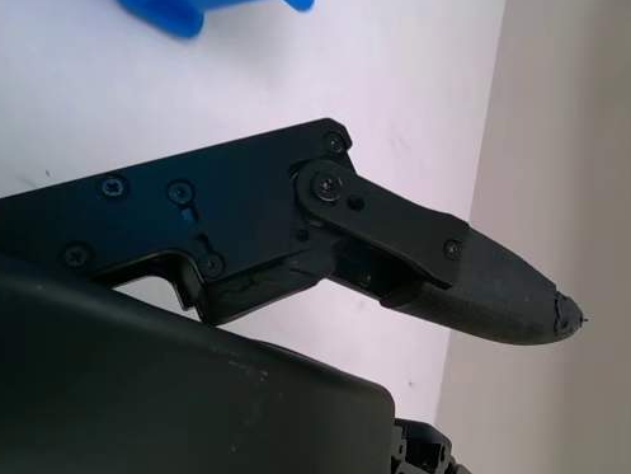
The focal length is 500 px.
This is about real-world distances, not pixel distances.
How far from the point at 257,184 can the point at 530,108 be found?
0.571 metres

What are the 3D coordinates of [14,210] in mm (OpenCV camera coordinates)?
(-40, -3, 70)

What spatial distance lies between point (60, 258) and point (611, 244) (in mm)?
522

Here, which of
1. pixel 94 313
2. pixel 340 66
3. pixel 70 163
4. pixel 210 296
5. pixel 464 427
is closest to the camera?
pixel 94 313

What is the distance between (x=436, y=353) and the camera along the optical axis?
47.1 cm

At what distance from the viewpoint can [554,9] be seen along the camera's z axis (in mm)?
602

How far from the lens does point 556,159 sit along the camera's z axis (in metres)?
0.535

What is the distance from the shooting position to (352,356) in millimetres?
352

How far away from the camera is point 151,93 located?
0.225m

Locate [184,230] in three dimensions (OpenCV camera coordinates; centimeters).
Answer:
(-2.0, -0.1, 7.8)

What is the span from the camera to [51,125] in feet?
0.629

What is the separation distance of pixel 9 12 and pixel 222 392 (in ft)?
0.575

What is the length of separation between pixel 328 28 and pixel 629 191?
36.0cm

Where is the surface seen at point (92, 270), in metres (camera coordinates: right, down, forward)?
(-0.031, 0.005, 0.072)

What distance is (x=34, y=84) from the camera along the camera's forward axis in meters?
0.187

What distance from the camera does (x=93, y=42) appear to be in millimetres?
205

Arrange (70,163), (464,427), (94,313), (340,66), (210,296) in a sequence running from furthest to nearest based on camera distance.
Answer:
1. (464,427)
2. (340,66)
3. (70,163)
4. (210,296)
5. (94,313)

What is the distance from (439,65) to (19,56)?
15.00 inches

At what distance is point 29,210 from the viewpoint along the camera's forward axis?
0.070m

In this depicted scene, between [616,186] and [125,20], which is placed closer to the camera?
[125,20]

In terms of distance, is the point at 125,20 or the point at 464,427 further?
the point at 464,427

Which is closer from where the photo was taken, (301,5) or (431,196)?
(301,5)
